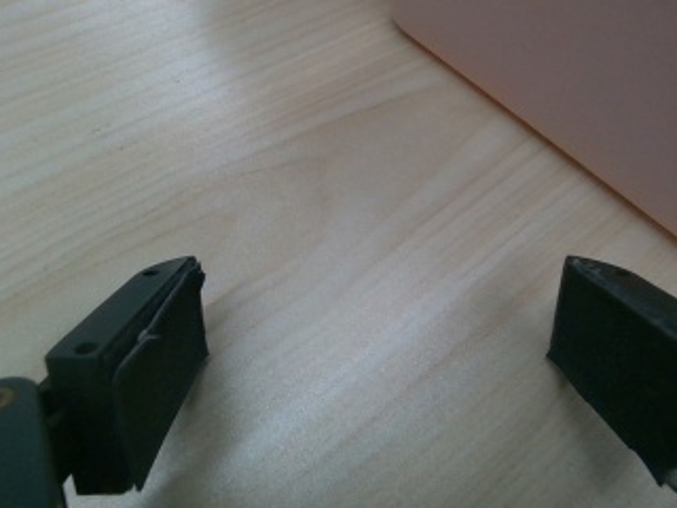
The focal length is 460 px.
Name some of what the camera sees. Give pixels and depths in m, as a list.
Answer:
- pink box wall [627,96]: 0.107 m

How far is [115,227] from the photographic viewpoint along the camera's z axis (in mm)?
120

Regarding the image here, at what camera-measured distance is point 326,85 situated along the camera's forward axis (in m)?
0.146

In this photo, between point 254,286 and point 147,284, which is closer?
point 147,284

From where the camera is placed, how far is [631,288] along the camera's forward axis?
0.077m

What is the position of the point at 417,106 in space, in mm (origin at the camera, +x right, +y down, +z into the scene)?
(25, -46, 142)

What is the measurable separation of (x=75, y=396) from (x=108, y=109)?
0.350ft

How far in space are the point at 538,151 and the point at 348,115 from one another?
0.057 metres

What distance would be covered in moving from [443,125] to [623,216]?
56 millimetres

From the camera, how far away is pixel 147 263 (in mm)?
115

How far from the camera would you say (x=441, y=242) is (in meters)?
0.120

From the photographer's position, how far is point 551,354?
0.107 m

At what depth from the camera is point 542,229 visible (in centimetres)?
12.3

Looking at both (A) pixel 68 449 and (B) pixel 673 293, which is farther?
(B) pixel 673 293

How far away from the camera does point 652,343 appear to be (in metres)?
0.068

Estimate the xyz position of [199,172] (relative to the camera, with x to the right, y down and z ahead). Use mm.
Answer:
(-39, -23, 129)

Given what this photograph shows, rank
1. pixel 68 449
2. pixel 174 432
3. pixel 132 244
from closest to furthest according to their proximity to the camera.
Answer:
pixel 68 449 → pixel 174 432 → pixel 132 244

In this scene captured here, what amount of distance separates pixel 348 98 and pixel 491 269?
6.9cm
